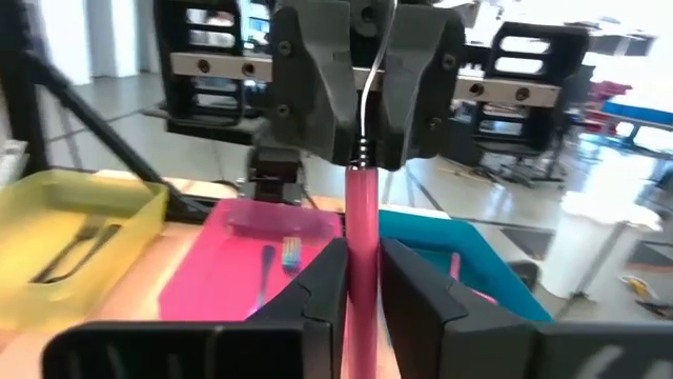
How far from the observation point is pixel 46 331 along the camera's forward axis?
335mm

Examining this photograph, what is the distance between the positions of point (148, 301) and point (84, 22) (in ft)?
17.725

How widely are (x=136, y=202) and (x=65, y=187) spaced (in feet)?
0.353

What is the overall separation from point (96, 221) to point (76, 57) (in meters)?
5.007

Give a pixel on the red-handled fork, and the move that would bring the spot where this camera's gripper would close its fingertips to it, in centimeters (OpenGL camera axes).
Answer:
[361,242], offset (-0.3, 0.4, 1.1)

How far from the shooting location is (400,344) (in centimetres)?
8.3

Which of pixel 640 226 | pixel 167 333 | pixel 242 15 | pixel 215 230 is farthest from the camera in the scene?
pixel 640 226

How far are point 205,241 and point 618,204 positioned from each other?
8.183 feet

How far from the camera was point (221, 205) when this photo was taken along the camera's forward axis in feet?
1.672

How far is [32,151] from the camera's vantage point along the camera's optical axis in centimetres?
49.8

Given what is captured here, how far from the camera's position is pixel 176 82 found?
0.153 m

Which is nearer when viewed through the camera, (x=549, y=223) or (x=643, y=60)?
(x=549, y=223)

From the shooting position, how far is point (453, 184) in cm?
373.2

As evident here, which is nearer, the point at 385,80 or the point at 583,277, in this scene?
the point at 385,80

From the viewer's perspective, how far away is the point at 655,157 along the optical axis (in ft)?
13.393

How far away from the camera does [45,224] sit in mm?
491

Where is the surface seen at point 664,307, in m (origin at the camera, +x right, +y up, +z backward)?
(2.061, -0.728, -2.104)

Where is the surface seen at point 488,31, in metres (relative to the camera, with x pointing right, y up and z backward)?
(0.068, 0.070, -0.148)
